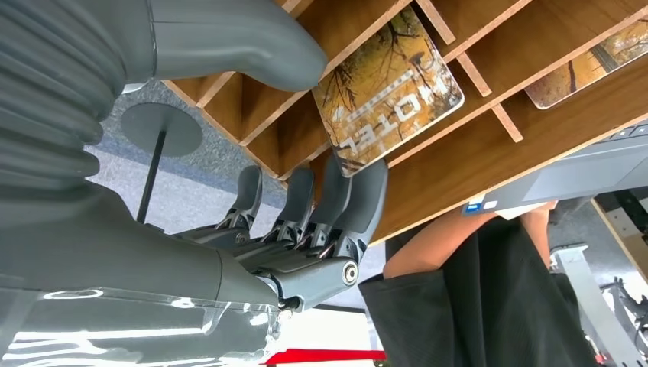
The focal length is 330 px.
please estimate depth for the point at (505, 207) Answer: roughly 1.3 ft
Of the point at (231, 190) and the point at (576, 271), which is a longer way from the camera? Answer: the point at (576, 271)
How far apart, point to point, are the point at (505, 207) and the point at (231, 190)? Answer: roughly 4.7 ft
